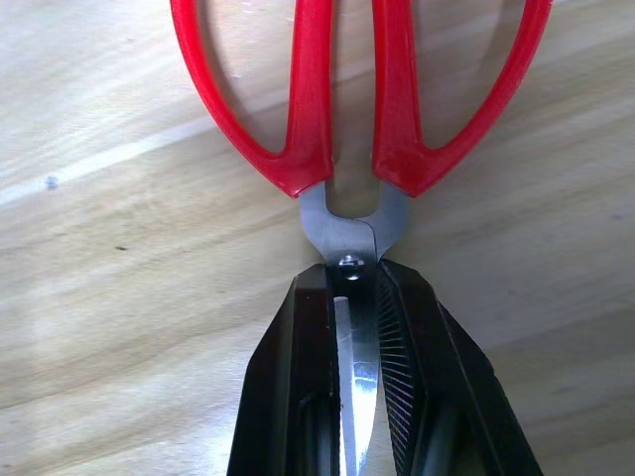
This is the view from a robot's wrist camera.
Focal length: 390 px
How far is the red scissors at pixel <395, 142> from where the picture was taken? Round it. approximately 4 in
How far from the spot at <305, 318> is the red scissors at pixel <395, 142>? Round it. approximately 2 in
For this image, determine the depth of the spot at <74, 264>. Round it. approximately 4 in
